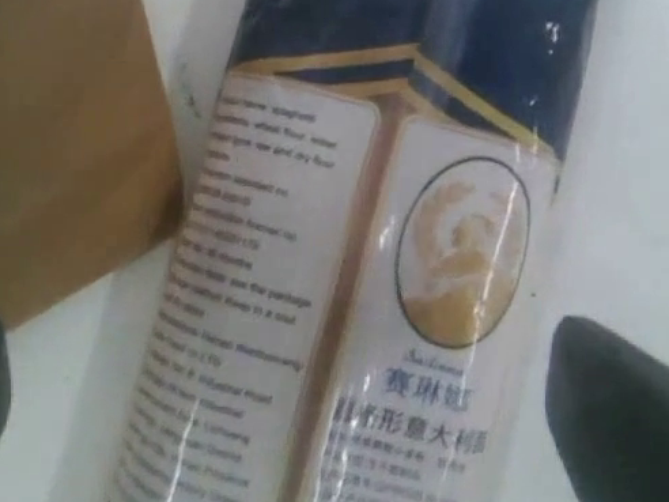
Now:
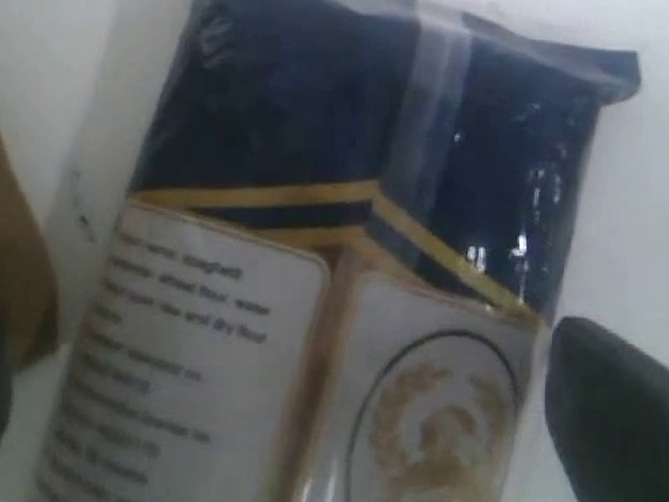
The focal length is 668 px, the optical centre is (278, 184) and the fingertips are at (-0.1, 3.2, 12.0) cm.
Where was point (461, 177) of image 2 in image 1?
[484, 37]
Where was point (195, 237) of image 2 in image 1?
[280, 93]
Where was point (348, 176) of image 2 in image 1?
[395, 41]
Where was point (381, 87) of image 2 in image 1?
out of view
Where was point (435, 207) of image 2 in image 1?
[462, 62]
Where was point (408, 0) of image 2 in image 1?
out of view
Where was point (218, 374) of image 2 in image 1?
[300, 191]
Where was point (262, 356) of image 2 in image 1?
[331, 178]
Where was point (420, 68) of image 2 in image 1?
out of view
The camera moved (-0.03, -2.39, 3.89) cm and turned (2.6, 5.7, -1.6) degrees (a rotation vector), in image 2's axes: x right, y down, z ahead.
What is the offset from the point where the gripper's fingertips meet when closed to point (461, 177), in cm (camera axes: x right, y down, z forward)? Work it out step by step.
In image 1: (484, 37)
Lens distortion: small
Corrected for the turn = (484, 37) rotated by (-2.6, -5.7, 1.6) degrees = (415, 76)
Parallax in y = 76 − 177 = -101 px
Pixels from centre = 76 − 184 = -108 px
Depth = (focal length × move down − pixels from centre × move ahead) ÷ parallax = (668 × (-2.39) − (-108) × 3.89) ÷ (-101) = (-1596.52 − (-420.12)) ÷ (-101) = -1176.4 ÷ (-101) = 11.6 cm
Right of the camera = (x − centre x) × depth ÷ focal length = (461 − 278) × 11.6 ÷ 668 = 3.2 cm
Down from the camera = (y − centre y) × depth ÷ focal length = (177 − 184) × 11.6 ÷ 668 = -0.1 cm
Offset = (right, down, depth) − fingertips = (3.2, -0.1, 11.6) − (-0.1, 3.2, 12.0) = (3.3, -3.3, -0.4) cm
Between the fingers? no
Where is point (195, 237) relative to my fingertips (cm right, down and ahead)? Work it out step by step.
In image 1: (280, 93)
Lens distortion: small
Corrected for the turn = (280, 93) rotated by (-2.6, -5.7, 1.6) degrees = (216, 123)
Parallax in y = 123 − 237 = -114 px
Pixels from centre = 123 − 184 = -61 px
Depth = (focal length × move down − pixels from centre × move ahead) ÷ parallax = (668 × (-2.39) − (-61) × 3.89) ÷ (-114) = (-1596.52 − (-237.29)) ÷ (-114) = -1359.23 ÷ (-114) = 11.9 cm
Right of the camera = (x − centre x) × depth ÷ focal length = (195 − 278) × 11.9 ÷ 668 = -1.5 cm
Down from the camera = (y − centre y) × depth ÷ focal length = (237 − 184) × 11.9 ÷ 668 = 0.9 cm
Offset = (right, down, depth) − fingertips = (-1.5, 0.9, 11.9) − (-0.1, 3.2, 12.0) = (-1.4, -2.3, -0.1) cm
Between the fingers? no
